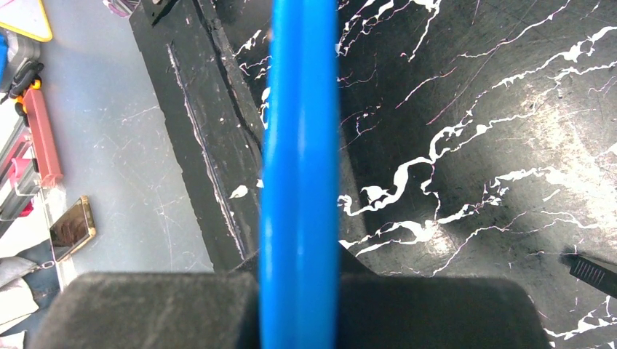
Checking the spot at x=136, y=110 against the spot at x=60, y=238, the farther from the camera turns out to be the spot at x=60, y=238.
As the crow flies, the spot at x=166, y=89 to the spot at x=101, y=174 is 0.225m.
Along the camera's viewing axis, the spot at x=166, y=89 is 0.432m out.
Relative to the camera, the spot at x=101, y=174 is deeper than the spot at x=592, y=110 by 0.339m.
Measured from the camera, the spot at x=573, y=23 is 0.202m away.
